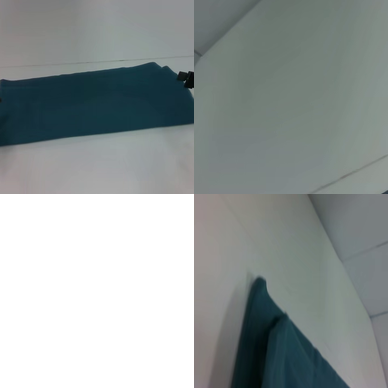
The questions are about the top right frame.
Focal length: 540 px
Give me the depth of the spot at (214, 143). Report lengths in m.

0.874 m.

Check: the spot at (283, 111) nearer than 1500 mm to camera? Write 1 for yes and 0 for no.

1

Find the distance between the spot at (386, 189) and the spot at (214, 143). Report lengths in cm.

46.2 cm.

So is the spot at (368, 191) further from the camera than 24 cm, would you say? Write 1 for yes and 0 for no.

1

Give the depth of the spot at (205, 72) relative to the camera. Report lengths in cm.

119.4 cm.

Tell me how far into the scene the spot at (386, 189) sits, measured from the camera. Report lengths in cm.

45.9 cm.

